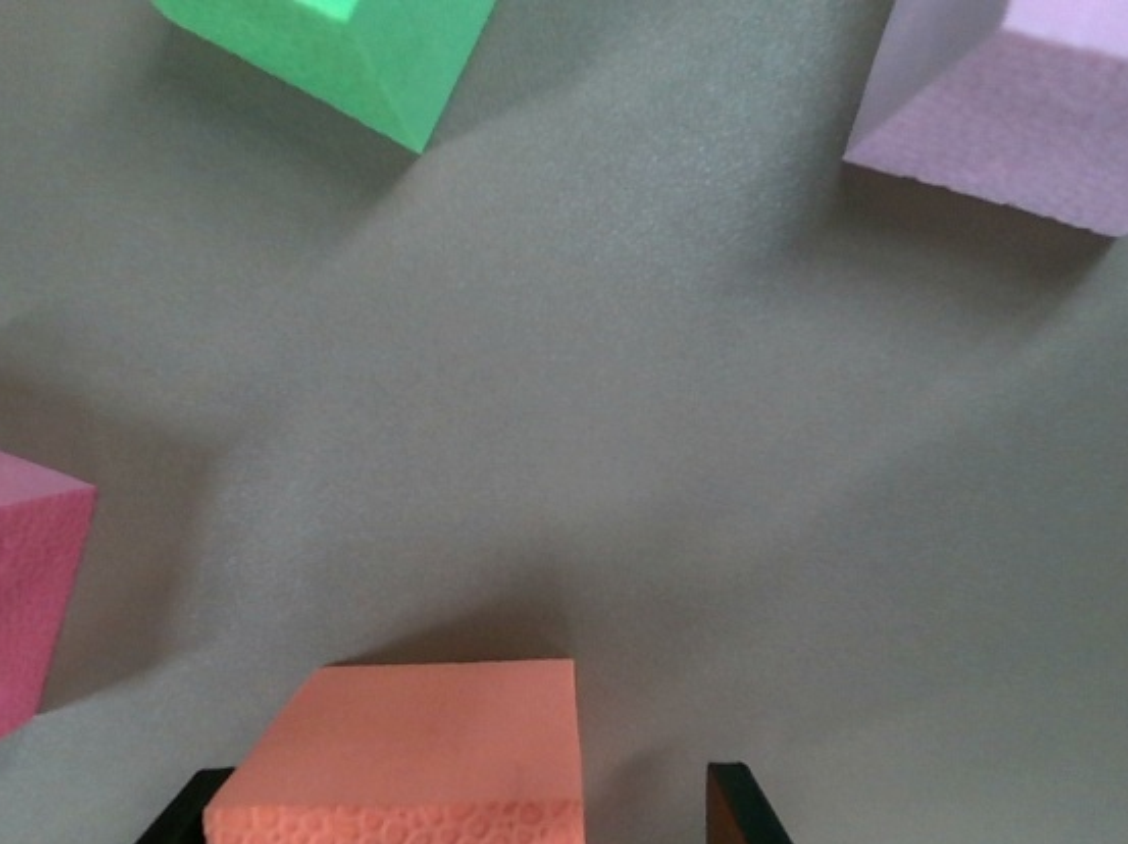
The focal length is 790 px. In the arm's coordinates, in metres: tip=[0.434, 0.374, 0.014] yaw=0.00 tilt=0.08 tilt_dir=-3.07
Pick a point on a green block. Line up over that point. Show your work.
Green block: pixel (380, 60)
Where the gripper would land: (475, 779)
Gap right in the picture ≈ -0.008 m
Gap up in the picture ≈ 0.132 m
Picture right, in the arm's axes = (cos(yaw), sin(yaw)) = (cos(0.00), sin(0.00)) = (1.000, 0.000)
Picture up, in the arm's axes = (-sin(yaw), cos(yaw)) = (0.000, 1.000)
Move = gap right · picture right + gap up · picture up = -0.008 · (1.000, 0.000) + 0.132 · (0.000, 1.000) = (-0.008, 0.132) m
Goal = tip + move = (0.434, 0.374) + (-0.008, 0.132) = (0.426, 0.506) m
Distance to move = √((-0.008)² + 0.132²) = 0.132 m
Already lined up (within 0.02 m)? 0.132 ≥ 0.02, so no
